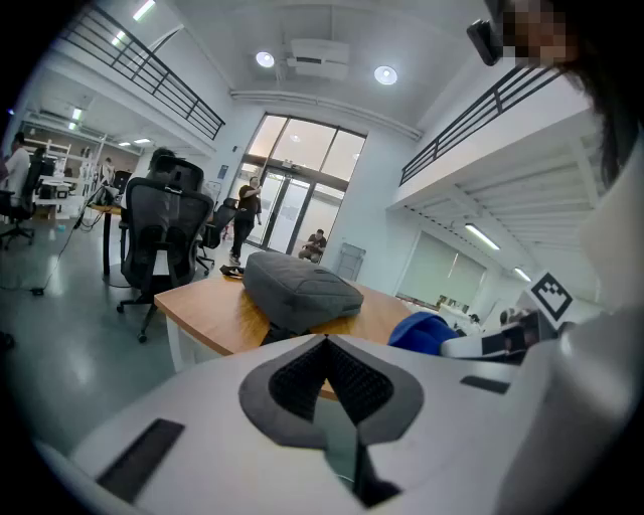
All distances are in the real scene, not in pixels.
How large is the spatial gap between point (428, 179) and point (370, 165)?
2155 mm

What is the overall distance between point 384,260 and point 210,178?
5914 millimetres

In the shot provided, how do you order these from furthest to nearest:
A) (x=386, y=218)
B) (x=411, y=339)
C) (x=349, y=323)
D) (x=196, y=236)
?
(x=386, y=218) → (x=196, y=236) → (x=349, y=323) → (x=411, y=339)

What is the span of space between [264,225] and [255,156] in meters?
2.344

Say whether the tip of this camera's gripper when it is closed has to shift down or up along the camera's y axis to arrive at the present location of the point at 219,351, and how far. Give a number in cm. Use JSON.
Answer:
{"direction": "down", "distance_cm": 12.5}

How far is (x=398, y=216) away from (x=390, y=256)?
1.150 meters

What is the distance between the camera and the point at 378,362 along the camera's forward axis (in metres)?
0.068

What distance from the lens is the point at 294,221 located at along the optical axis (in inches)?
168.80

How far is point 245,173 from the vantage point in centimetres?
417.9

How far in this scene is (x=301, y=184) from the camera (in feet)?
13.698

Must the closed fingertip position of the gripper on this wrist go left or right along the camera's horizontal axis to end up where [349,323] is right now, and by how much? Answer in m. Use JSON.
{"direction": "right", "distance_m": 0.083}

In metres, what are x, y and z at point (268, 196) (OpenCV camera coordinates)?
(-1.680, -1.878, 4.236)

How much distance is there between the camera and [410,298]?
4.196 metres

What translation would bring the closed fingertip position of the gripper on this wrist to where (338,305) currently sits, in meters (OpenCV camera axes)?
(0.034, 0.079, 0.312)

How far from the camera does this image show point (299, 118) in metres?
3.843

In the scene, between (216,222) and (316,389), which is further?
(216,222)

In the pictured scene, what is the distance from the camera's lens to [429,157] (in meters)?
2.365

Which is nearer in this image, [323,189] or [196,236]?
[196,236]

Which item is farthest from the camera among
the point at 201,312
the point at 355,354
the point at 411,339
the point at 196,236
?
the point at 196,236

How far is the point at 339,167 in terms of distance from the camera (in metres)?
4.041

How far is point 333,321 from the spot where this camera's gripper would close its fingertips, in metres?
0.411

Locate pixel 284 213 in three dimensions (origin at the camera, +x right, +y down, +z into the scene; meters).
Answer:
(-1.165, -1.326, 4.276)

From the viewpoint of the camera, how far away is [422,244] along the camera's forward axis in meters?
4.019

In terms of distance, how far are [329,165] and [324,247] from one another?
2458 mm

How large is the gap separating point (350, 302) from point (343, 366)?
1.352ft

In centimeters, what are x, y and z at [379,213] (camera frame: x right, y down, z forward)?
(151.9, -123.2, 391.2)

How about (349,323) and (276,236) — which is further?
(276,236)
